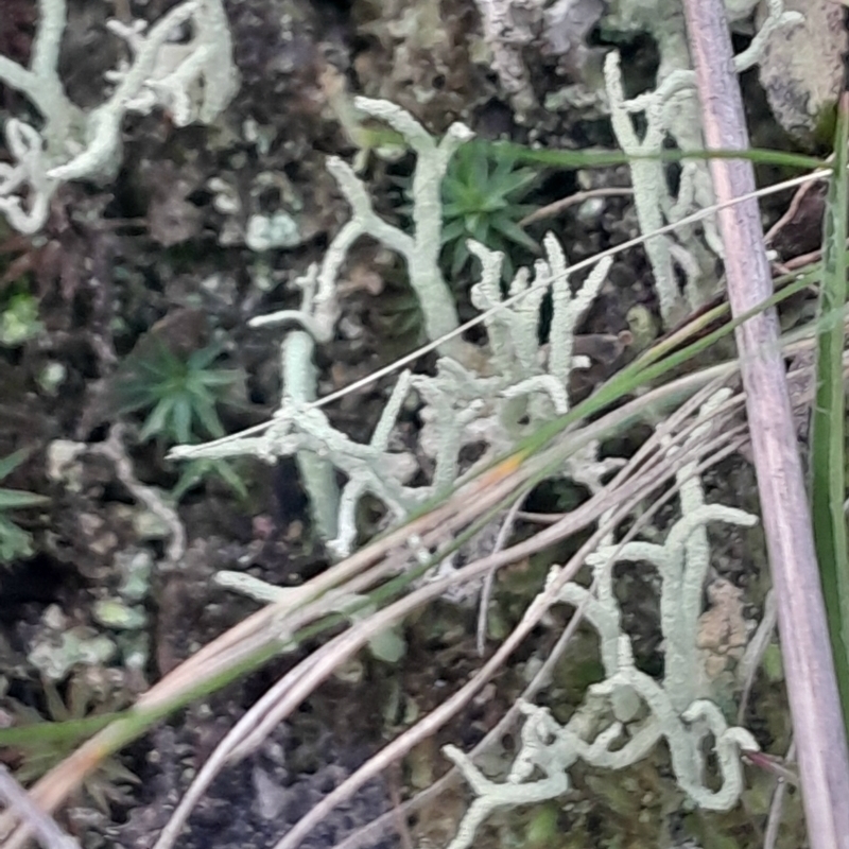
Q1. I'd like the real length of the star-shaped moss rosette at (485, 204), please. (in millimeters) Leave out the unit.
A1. 11

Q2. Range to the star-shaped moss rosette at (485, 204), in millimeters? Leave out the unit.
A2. 117

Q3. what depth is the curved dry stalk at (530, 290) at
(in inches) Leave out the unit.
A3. 4.4

